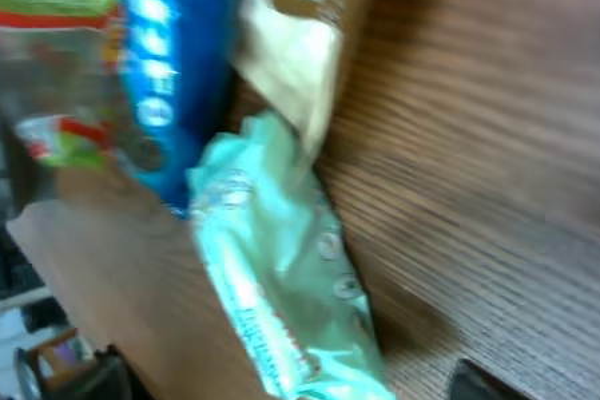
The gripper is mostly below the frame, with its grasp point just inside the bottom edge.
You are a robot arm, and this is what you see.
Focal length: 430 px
How far does the packet at pixel 302,19 sit to either side of the jaws? Tell me briefly. -> 0.5 cm to the right, approximately.
I'd like to know the vertical offset, gripper frame, from my fingers' line to the snack bag at pixel 40,23. Tell me briefly. -> A correction of 7.3 cm up.
In the approach direction, what's the distance between the fingertips and the snack bag at pixel 40,23? Answer in a sentence. -> It's 18.1 cm.
